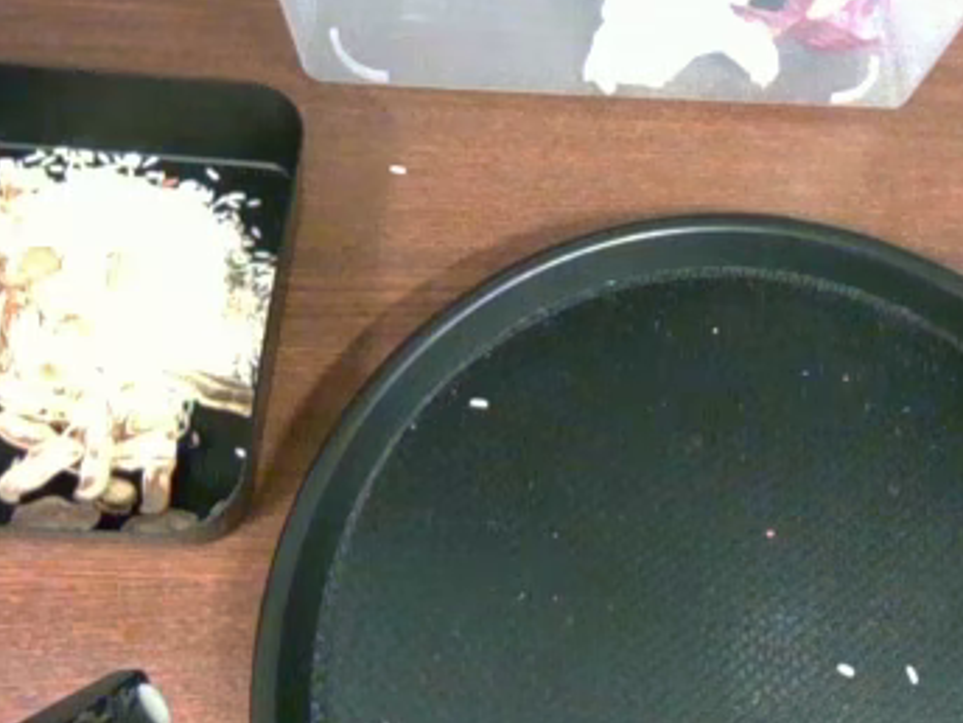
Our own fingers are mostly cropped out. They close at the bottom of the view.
Give the horizontal offset in the image from the fingertips to the shallow black tray seen at (732, 477). No need to be exact. Don't use digits.
Answer:
five centimetres right
Estimate how much forward motion is left before the fingertips come level with the shallow black tray seen at (732, 477). No need to be exact. Don't use digits.
Answer:
twenty-four centimetres
